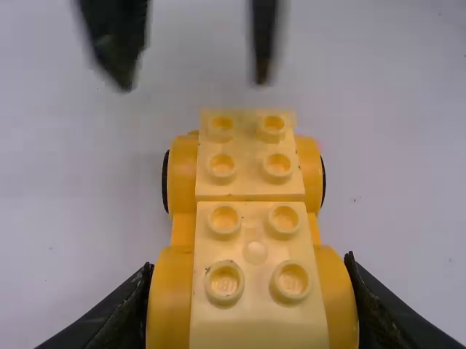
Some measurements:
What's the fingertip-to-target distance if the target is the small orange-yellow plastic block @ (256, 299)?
1.1in
